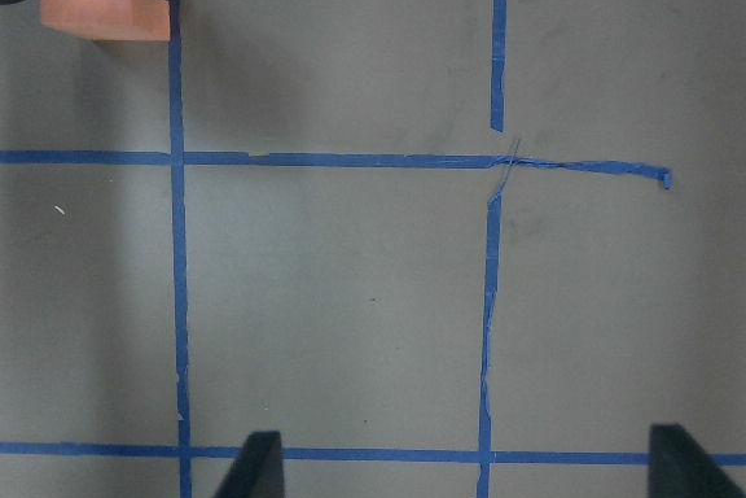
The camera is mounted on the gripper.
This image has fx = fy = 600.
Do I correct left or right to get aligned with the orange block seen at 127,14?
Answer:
Left
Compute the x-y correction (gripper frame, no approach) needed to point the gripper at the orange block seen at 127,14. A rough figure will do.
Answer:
Left by 20cm; up by 17cm
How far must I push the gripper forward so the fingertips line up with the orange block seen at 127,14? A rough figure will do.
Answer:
25cm
